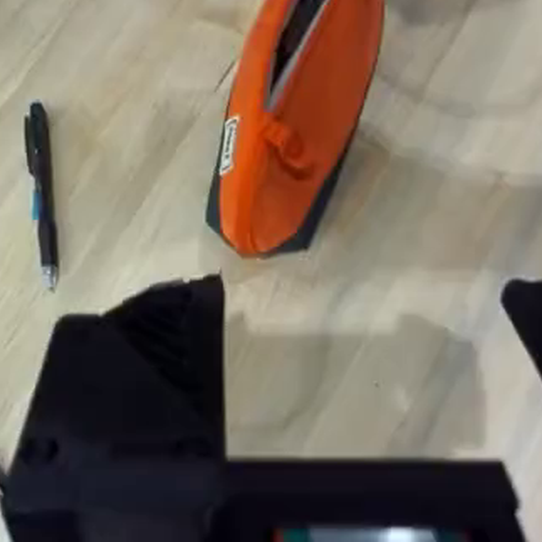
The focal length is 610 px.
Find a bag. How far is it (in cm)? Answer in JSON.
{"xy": [301, 98], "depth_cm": 35.8}
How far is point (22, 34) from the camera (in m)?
0.484
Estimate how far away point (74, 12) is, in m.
0.485
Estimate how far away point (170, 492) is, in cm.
10.9
